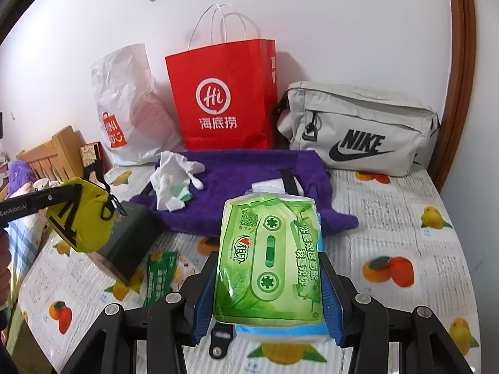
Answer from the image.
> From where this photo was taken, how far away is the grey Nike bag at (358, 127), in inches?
15.2 in
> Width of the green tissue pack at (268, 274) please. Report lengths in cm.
5.0 cm
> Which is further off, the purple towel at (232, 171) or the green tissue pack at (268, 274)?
the purple towel
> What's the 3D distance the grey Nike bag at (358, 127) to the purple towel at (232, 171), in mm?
281 mm
